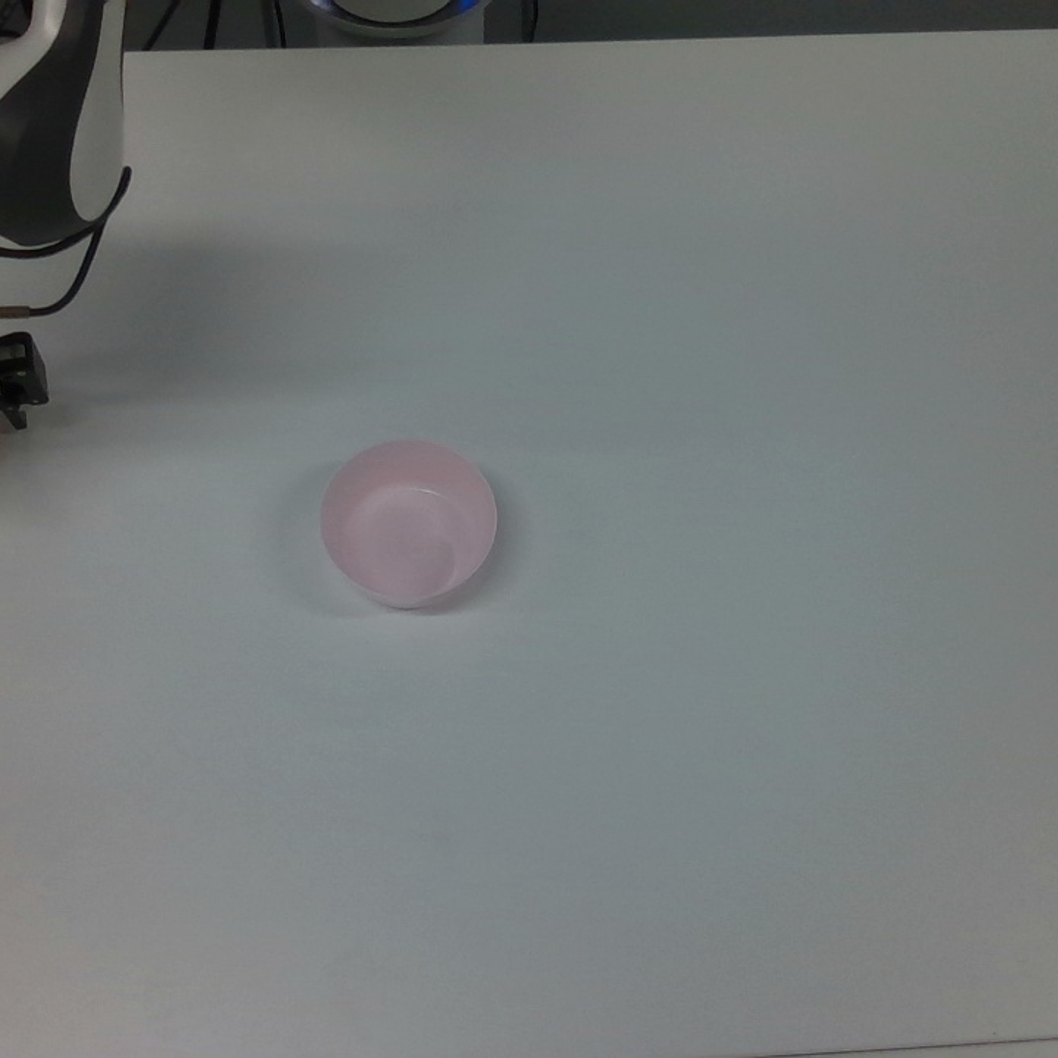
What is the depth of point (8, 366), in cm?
84.6
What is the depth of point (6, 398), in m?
0.88
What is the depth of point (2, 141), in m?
0.64
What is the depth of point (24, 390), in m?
0.86
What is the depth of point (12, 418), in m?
0.91
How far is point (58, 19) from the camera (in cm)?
65.0
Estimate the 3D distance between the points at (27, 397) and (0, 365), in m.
0.04
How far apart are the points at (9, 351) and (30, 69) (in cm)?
23.7
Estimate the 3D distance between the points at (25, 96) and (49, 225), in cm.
6.5
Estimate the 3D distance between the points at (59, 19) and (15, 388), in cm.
30.4
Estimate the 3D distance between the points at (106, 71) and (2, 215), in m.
0.09
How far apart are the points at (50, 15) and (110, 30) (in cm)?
3.2
